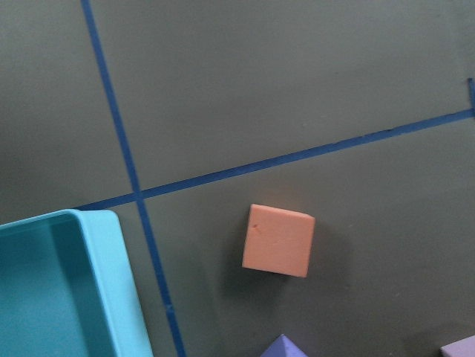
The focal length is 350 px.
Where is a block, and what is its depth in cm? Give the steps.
Location: (279, 236)
Edge pixels: (246, 235), (310, 245)
Span in pixels = sqrt((310 - 246)**2 + (245 - 235)**2) = 65 px
Actual span ~ 6.2 cm
Depth = focal length * actual span / span in pixels = 350 * 6.2 / 65 = 33.4 cm
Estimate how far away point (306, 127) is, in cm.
38.7
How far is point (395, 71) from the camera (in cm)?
38.5
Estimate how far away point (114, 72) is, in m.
0.389
